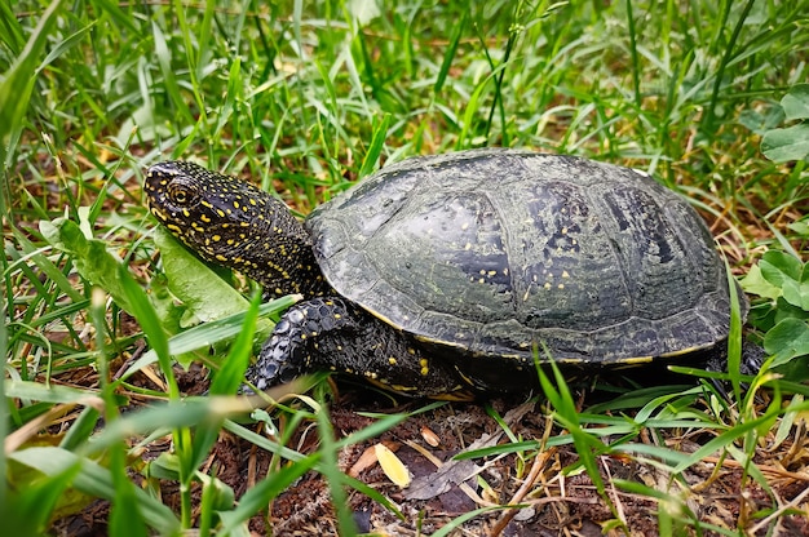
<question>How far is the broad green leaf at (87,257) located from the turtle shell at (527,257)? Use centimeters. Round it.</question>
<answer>15 cm</answer>
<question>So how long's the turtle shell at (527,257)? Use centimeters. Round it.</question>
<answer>16 cm</answer>
